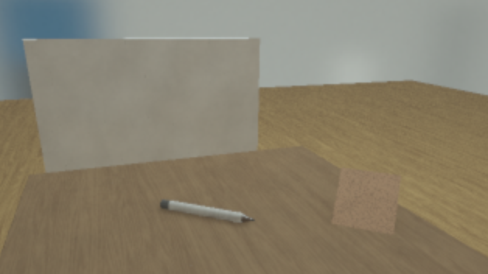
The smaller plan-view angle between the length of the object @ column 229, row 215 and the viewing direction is 70°.
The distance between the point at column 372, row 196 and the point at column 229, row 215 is 0.186 meters.
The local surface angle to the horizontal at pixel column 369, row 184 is 50°.
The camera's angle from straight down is 74°.
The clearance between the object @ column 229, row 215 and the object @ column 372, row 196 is 0.100 meters.
